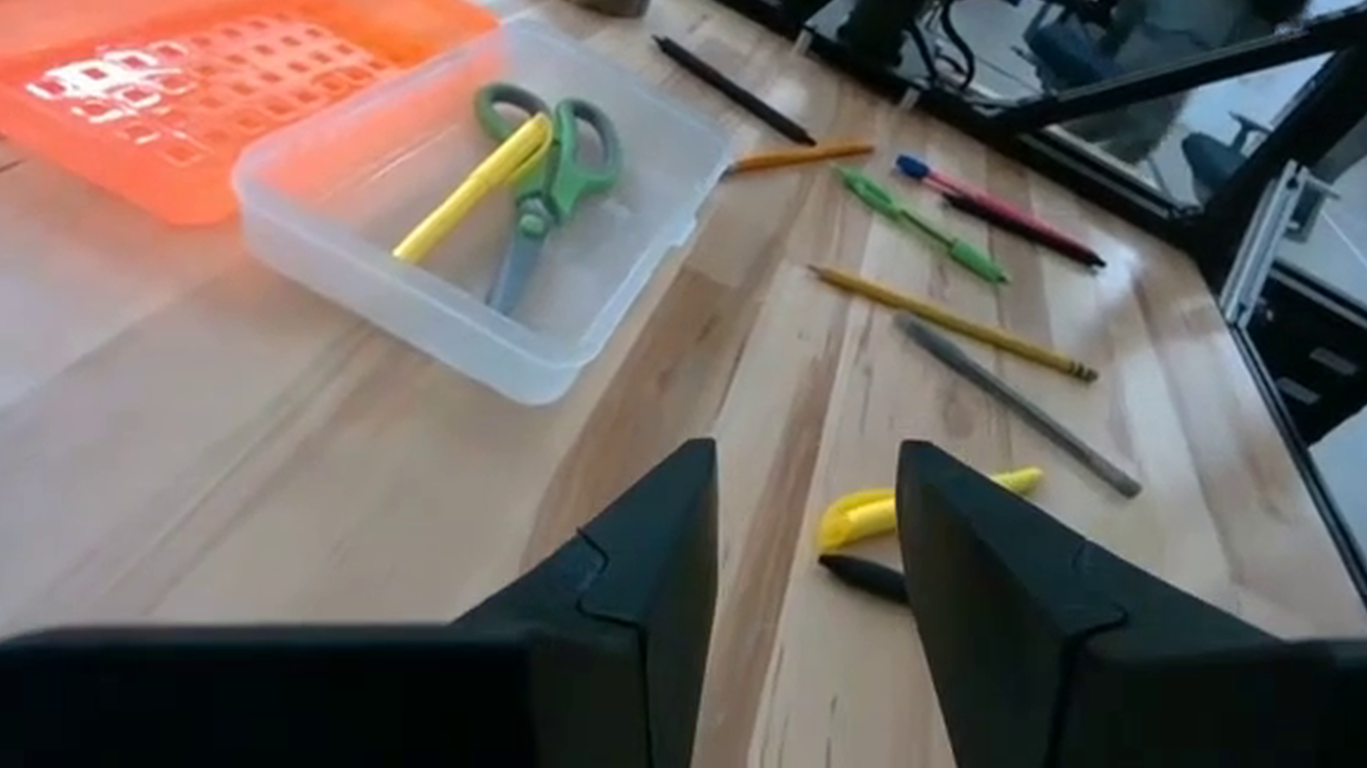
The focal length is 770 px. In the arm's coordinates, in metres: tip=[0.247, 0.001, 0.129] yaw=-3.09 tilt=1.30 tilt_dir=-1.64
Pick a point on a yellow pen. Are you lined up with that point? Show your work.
Yellow pen: at (470, 186)
Spot straight below the gripper: below the image
Gap right in the image: about -0.094 m
Gap up in the image: about 0.218 m
Image right, in the arm's axes = (cos(yaw), sin(yaw)) = (cos(-3.09), sin(-3.09)) = (-0.999, -0.052)
Image up, in the arm's axes = (-sin(yaw), cos(yaw)) = (0.052, -0.999)
Move = gap right * image right + gap up * image up = -0.094 * (-0.999, -0.052) + 0.218 * (0.052, -0.999) = (0.105, -0.213) m
Goal = tip + move = (0.247, 0.001) + (0.105, -0.213) = (0.352, -0.212) m
Length of the move = sqrt(0.105^2 + (-0.213)^2) = 0.237 m
Lined up (within 0.02 m)? 0.237 >= 0.02, so no
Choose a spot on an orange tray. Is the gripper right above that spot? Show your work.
Orange tray: at (200, 58)
Spot straight below the gripper: below the image
Gap right in the image: about -0.223 m
Gap up in the image: about 0.264 m
Image right, in the arm's axes = (cos(yaw), sin(yaw)) = (cos(-3.09), sin(-3.09)) = (-0.999, -0.052)
Image up, in the arm's axes = (-sin(yaw), cos(yaw)) = (0.052, -0.999)
Move = gap right * image right + gap up * image up = -0.223 * (-0.999, -0.052) + 0.264 * (0.052, -0.999) = (0.237, -0.252) m
Goal = tip + move = (0.247, 0.001) + (0.237, -0.252) = (0.484, -0.251) m
Length of the move = sqrt(0.237^2 + (-0.252)^2) = 0.346 m
Lined up (within 0.02 m)? 0.346 >= 0.02, so no
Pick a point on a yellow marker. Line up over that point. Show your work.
Yellow marker: at (863, 520)
Spot straight below the gripper: below the image
Gap right in the image: about 0.087 m
Gap up in the image: about 0.117 m
Image right, in the arm's axes = (cos(yaw), sin(yaw)) = (cos(-3.09), sin(-3.09)) = (-0.999, -0.052)
Image up, in the arm's axes = (-sin(yaw), cos(yaw)) = (0.052, -0.999)
Move = gap right * image right + gap up * image up = 0.087 * (-0.999, -0.052) + 0.117 * (0.052, -0.999) = (-0.081, -0.121) m
Goal = tip + move = (0.247, 0.001) + (-0.081, -0.121) = (0.166, -0.120) m
Length of the move = sqrt((-0.081)^2 + (-0.121)^2) = 0.146 m
Lined up before moving (within 0.02 m)? 0.146 >= 0.02, so no
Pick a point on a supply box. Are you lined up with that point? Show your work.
Supply box: at (363, 271)
Spot straight below the gripper: below the image
Gap right in the image: about -0.104 m
Gap up in the image: about 0.135 m
Image right, in the arm's axes = (cos(yaw), sin(yaw)) = (cos(-3.09), sin(-3.09)) = (-0.999, -0.052)
Image up, in the arm's axes = (-sin(yaw), cos(yaw)) = (0.052, -0.999)
Move = gap right * image right + gap up * image up = -0.104 * (-0.999, -0.052) + 0.135 * (0.052, -0.999) = (0.111, -0.129) m
Goal = tip + move = (0.247, 0.001) + (0.111, -0.129) = (0.358, -0.128) m
Length of the move = sqrt(0.111^2 + (-0.129)^2) = 0.170 m
Lined up (within 0.02 m)? 0.170 >= 0.02, so no
